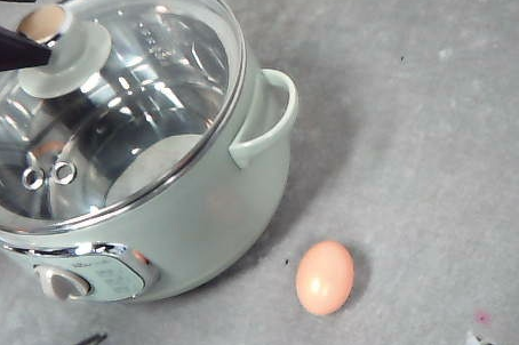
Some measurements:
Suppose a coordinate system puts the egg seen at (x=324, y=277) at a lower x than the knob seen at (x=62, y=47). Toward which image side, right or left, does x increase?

left

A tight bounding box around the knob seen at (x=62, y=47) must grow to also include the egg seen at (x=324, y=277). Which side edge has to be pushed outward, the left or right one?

right

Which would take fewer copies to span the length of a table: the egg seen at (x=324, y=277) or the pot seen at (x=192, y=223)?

the pot

